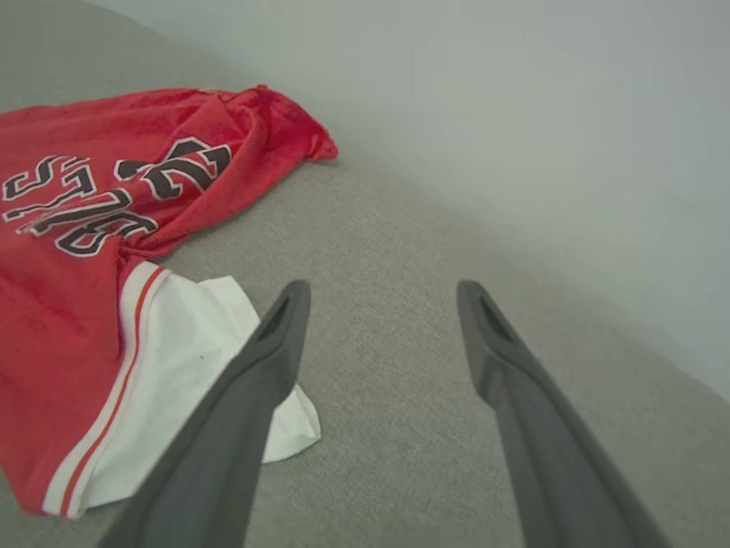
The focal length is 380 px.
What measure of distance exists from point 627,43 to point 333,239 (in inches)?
14.37

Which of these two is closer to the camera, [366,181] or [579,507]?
[579,507]

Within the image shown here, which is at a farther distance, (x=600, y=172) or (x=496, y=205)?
(x=496, y=205)

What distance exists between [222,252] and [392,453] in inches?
7.71

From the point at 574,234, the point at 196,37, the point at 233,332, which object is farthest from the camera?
the point at 196,37

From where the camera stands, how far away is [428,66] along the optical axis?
483 millimetres

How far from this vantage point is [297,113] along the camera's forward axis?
14.61 inches

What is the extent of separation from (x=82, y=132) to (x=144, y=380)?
255mm

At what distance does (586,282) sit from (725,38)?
1.072 feet

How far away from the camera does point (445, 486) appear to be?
230 millimetres

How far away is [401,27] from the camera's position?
47.1 cm

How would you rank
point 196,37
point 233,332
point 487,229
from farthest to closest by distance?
1. point 196,37
2. point 487,229
3. point 233,332

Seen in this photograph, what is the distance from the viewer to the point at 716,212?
0.397 m

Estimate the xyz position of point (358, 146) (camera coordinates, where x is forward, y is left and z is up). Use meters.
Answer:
(0.621, 0.010, 0.216)

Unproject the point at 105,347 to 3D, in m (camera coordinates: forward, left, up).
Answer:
(0.221, 0.153, -0.043)

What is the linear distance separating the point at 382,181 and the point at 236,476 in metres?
0.383

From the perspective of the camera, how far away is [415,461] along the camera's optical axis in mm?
235

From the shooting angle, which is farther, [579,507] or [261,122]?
[261,122]

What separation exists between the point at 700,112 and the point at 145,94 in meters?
0.578

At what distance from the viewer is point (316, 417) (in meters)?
0.236

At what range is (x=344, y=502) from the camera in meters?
0.214

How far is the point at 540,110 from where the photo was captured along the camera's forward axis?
0.440 metres

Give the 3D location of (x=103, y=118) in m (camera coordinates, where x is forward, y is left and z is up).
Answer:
(0.340, 0.242, 0.144)
